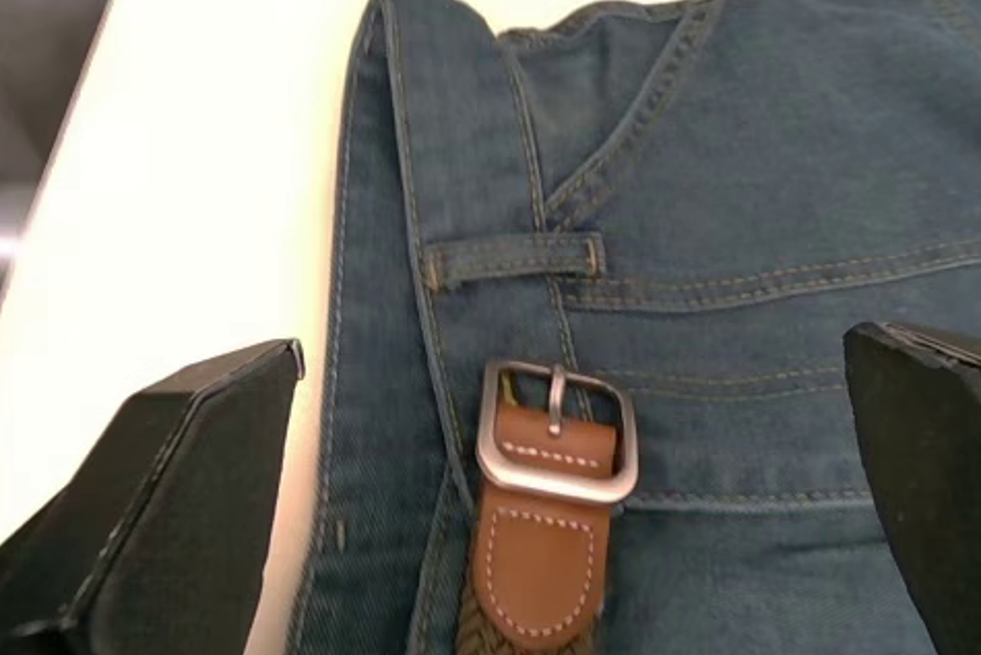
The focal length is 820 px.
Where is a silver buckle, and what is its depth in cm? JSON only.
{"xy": [517, 476], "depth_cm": 18.3}
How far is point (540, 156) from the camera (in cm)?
25.9
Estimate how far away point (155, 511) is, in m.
0.064
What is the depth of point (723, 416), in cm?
22.4
